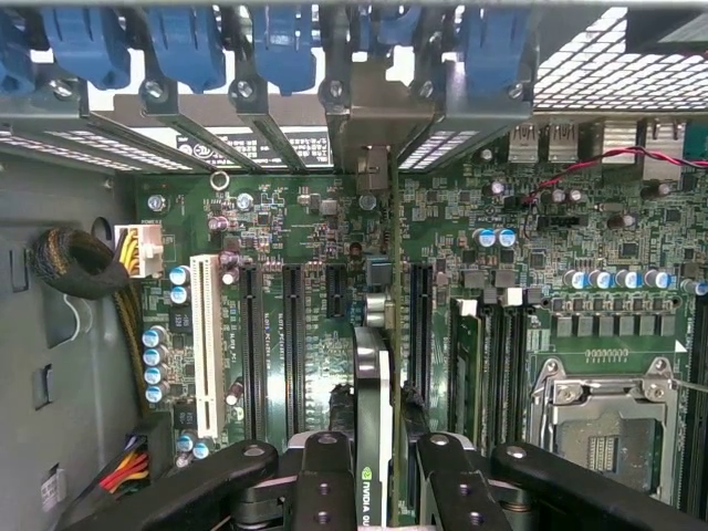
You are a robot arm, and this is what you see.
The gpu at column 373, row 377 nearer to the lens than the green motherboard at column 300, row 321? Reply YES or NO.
YES
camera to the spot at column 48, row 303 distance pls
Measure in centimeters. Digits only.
15.6
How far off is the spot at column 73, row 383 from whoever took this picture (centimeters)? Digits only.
17.1
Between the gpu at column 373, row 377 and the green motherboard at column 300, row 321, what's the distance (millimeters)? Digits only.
85
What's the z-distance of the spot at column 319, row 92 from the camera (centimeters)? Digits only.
9.8
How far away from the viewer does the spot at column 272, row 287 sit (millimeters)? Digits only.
211
